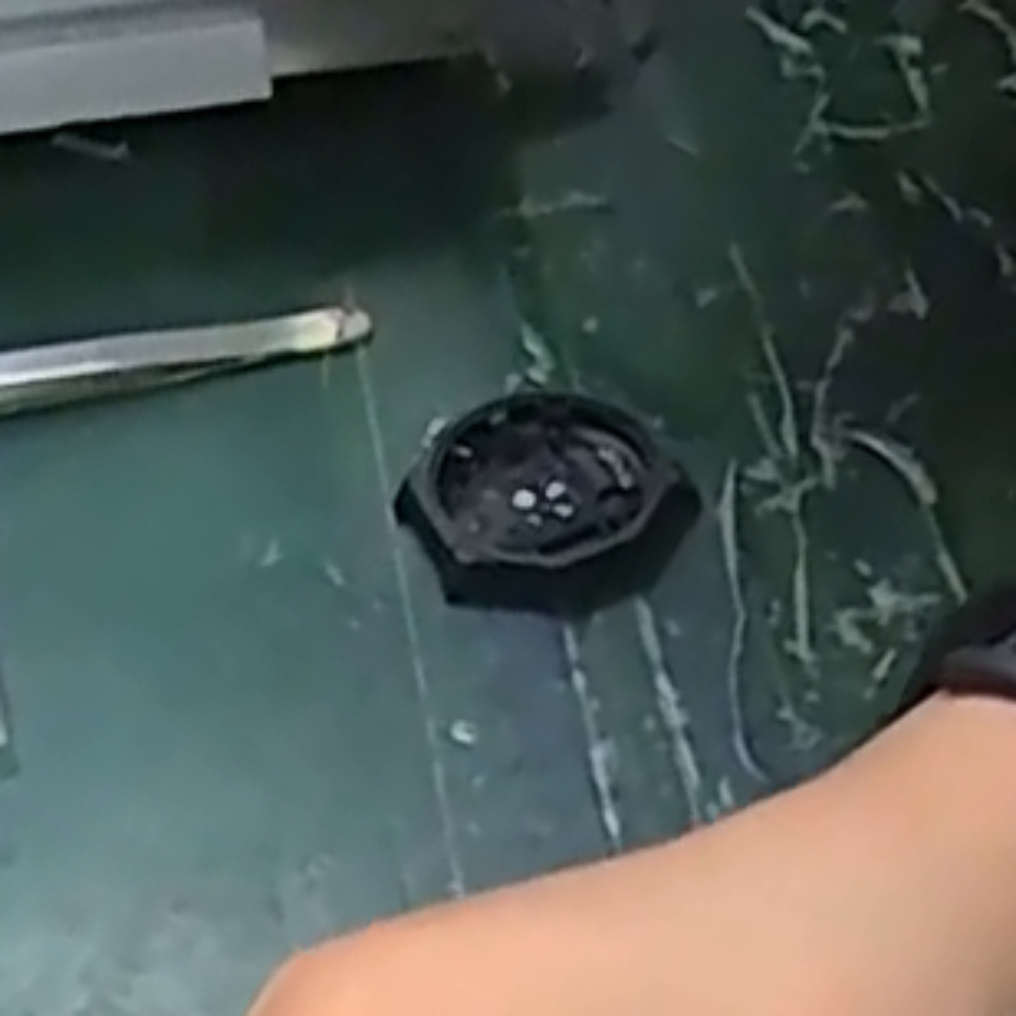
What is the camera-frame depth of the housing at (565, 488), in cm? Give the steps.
Edges: (394, 500), (699, 500)
Real span parallel to the image plane ~ 6.1 cm
Span in pixels = 699 - 394 = 305 px
Focal length ~ 1990 px
Depth = focal length * real span / span in pixels = 1990 * 6.1 / 305 = 39.8 cm
